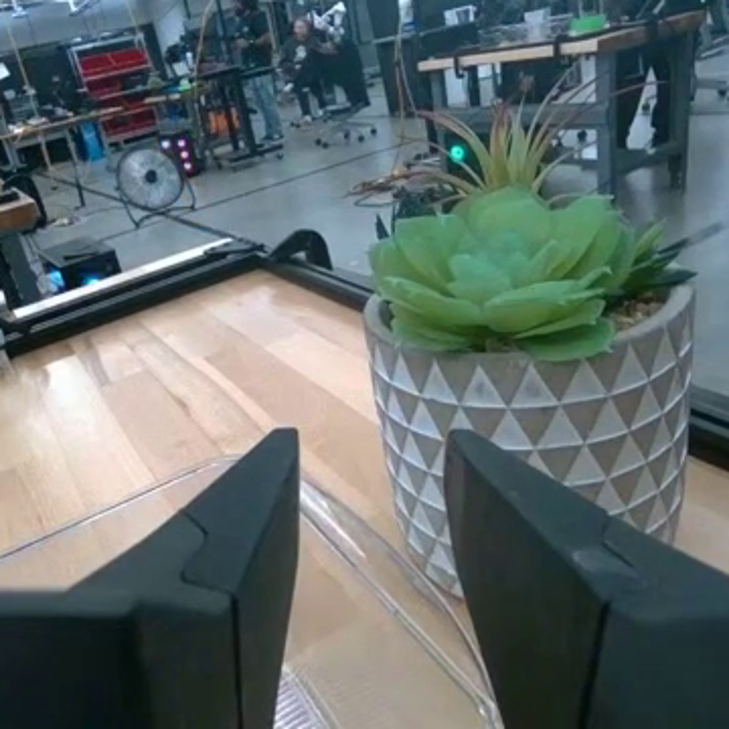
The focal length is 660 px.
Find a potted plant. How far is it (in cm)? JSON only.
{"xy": [527, 312], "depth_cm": 21.0}
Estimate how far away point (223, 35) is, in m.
4.26
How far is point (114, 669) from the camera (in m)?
0.04
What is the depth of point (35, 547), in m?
0.39
